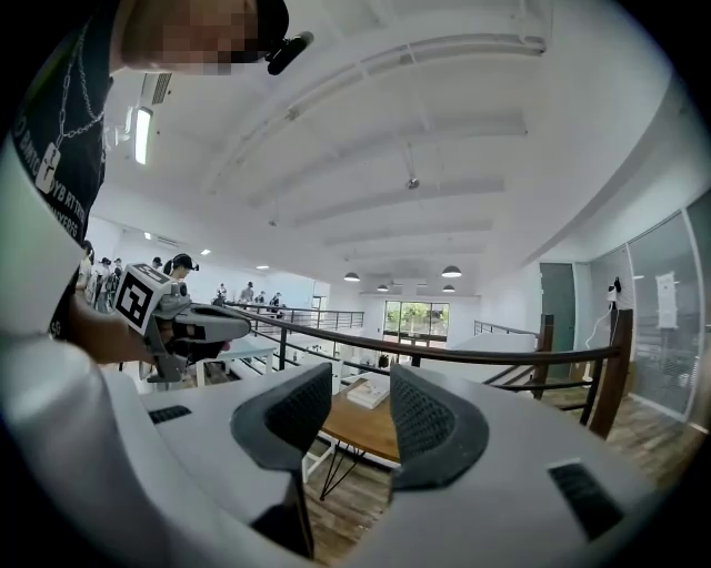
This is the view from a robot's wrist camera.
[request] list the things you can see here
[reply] there's a pair of gripper jaws, a wooden table with a white object on it, a railing, a device with a black and white marker, several people, hanging lamps, a window and glass panels.
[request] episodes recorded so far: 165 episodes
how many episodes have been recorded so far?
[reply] 165 episodes have been recorded so far.
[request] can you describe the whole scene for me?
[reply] a gripper's two dark jaws are in front of a wooden table with a white object on it, next to a railing on an upper level. a person in a dark top and cap is on the left by a device with a black and white square marker, and more people are in the background. the room has a white ceiling with lights, a wood-look floor and a window at the far end.
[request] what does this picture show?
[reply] it's a fisheye view from a gripper with dark textured jaws, pointed at a wooden table beside a railing in a bright white room.
[request] Distance from camera: which is greater, the table at pixel <362, 427> or the white box at pixel <370, 391>? Answer in a sentence.
[reply] Depth comparison of the table at pixel <362, 427> and the white box at pixel <370, 391>: the farther is the white box.
